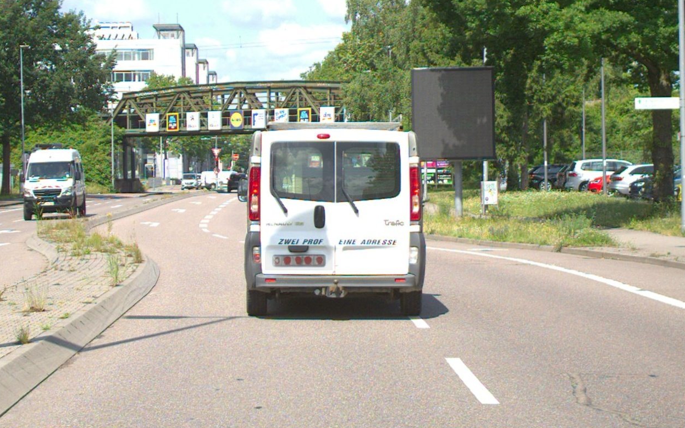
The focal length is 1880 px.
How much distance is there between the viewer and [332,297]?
1854 centimetres

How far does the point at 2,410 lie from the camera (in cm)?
1130

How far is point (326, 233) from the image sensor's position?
61.0ft

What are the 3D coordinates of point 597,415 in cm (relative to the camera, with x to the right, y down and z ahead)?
(163, 128, 1208)

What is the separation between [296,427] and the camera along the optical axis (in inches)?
445

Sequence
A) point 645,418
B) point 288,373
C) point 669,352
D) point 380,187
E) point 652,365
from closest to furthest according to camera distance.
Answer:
1. point 645,418
2. point 288,373
3. point 652,365
4. point 669,352
5. point 380,187

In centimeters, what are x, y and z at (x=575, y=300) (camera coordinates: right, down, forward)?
(284, 105, 2311)

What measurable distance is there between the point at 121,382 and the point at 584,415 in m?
3.51

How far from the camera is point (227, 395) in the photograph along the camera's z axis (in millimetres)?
12938

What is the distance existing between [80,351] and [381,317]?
532cm

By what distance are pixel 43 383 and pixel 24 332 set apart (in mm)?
3036

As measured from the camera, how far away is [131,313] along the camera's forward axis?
19578mm

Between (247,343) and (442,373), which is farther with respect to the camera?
(247,343)

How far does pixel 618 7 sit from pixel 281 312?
31.1 meters

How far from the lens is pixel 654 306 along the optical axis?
2197cm

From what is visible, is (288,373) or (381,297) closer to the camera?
(288,373)

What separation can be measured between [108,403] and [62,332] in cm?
365

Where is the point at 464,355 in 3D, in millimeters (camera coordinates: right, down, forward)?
(1034, 1189, 15949)

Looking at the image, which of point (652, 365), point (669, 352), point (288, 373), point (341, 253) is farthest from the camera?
point (341, 253)

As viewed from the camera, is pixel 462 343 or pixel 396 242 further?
pixel 396 242

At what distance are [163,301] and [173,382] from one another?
8547 mm

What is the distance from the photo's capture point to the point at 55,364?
13937mm

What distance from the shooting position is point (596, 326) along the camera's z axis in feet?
63.3
